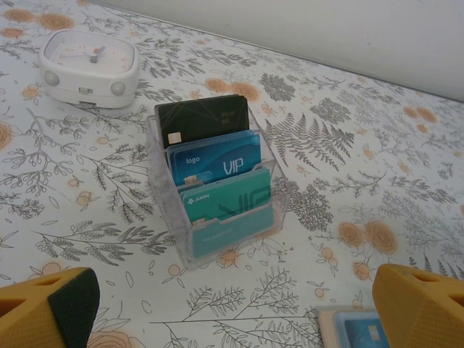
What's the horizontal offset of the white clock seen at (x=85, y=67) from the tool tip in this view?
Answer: Should be 0.151m to the left.
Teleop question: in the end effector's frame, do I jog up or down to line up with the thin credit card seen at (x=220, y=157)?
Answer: For pointing at the thin credit card seen at (x=220, y=157), the required vertical shift in the gripper's frame is down.
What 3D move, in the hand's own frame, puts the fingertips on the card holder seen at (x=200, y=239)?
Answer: In gripper coordinates, the offset from the fingertips to the card holder seen at (x=200, y=239) is 0.026m to the left, 0.071m down and 0.110m forward.
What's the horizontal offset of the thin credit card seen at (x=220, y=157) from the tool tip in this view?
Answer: Should be 0.012m to the left.
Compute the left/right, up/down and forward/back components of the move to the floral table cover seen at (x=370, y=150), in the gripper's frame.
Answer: The gripper should go 0.197m to the right, 0.072m down and 0.315m forward.
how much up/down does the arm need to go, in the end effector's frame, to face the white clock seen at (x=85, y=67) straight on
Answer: 0.047m up.
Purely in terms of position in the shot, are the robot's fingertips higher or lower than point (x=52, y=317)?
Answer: In the shot, the robot's fingertips appear higher than point (x=52, y=317).
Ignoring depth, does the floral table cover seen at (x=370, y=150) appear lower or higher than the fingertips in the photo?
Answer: The floral table cover seen at (x=370, y=150) is higher in the photo.
